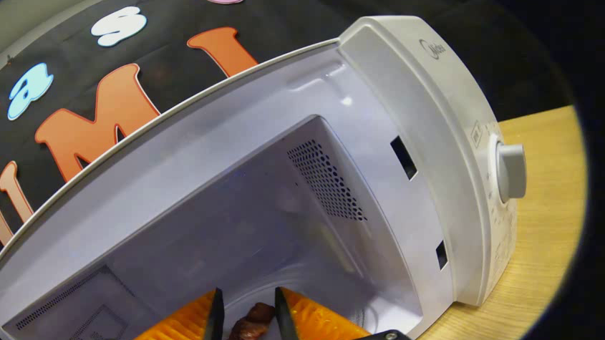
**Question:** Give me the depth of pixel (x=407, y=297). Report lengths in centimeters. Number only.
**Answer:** 12.3

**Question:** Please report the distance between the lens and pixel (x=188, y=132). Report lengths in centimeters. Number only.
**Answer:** 6.7

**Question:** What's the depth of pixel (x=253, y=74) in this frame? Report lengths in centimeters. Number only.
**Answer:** 7.6

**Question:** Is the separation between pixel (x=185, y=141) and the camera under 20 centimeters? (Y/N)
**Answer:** Y

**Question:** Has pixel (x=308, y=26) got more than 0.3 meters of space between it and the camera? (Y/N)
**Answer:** Y

